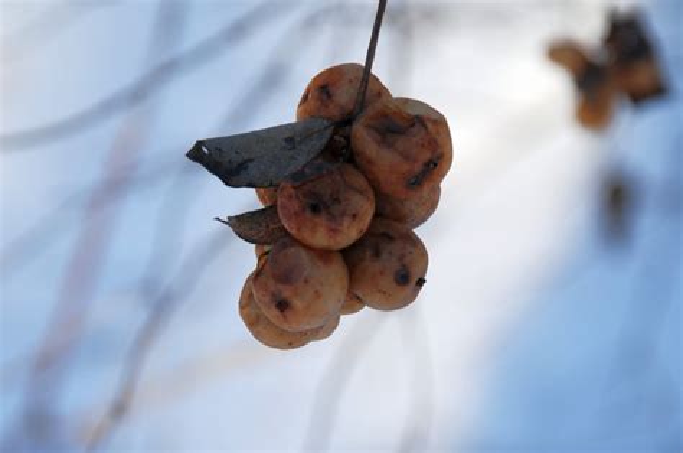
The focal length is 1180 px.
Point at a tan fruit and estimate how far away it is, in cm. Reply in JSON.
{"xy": [402, 146], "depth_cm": 13.2}
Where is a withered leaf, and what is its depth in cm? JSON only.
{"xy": [262, 153], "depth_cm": 13.2}
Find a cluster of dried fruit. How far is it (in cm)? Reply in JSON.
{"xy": [349, 212], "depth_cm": 13.0}
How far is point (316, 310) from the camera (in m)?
0.130
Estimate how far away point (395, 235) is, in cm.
13.6
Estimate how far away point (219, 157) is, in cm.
13.1
